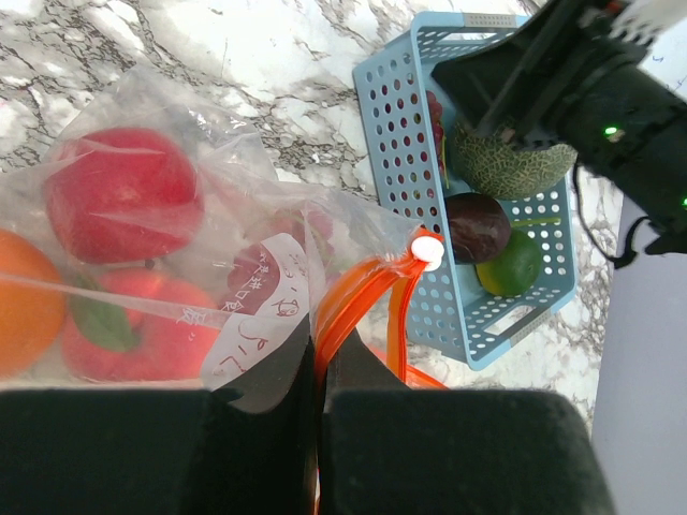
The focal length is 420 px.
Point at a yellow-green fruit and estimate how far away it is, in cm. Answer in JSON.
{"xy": [513, 263], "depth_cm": 43.8}
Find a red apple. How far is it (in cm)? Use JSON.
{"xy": [123, 193], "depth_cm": 23.4}
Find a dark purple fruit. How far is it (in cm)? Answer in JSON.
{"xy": [478, 227], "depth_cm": 39.2}
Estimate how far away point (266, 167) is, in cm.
32.4
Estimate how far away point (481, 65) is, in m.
0.296
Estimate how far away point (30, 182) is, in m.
0.236
